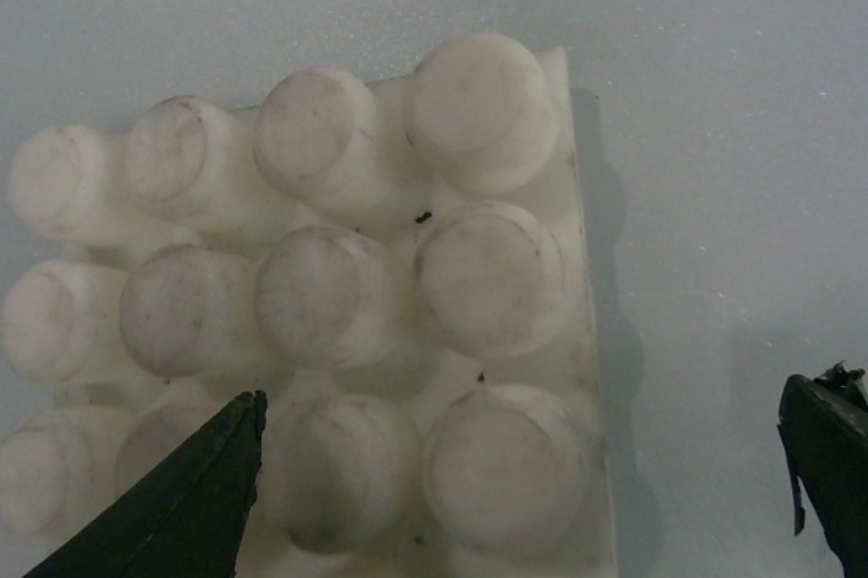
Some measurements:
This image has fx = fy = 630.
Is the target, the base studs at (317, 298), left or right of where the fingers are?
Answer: Left
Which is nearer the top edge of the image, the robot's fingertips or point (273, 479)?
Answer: The robot's fingertips
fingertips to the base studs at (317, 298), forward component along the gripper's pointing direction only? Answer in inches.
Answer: 0.7 inches
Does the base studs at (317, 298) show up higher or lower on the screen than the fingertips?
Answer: Higher
